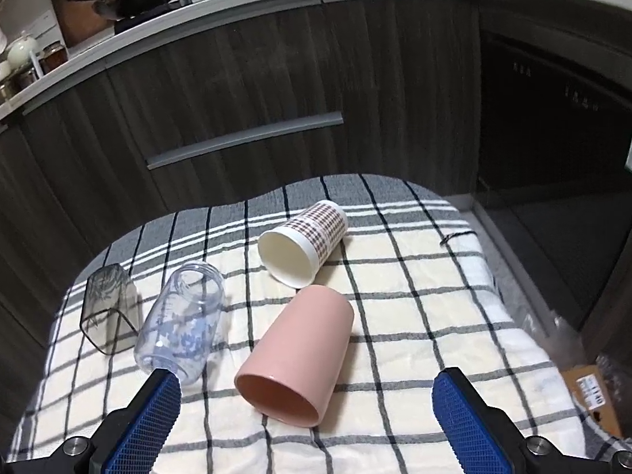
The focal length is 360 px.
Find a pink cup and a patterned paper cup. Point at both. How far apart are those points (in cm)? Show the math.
Pink cup: pixel (289, 375), depth: about 23.9 cm
Patterned paper cup: pixel (295, 248), depth: about 35.7 cm
Difference across the image: about 9.7 cm
Depth difference = 35.7 - 23.9 = 11.8 cm
Straight-line distance = sqrt(difference across the image^2 + depth difference^2) = sqrt(9.7^2 + 11.8^2) = 15.3 cm
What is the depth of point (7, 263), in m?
0.744
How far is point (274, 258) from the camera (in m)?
0.393
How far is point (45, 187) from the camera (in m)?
0.931
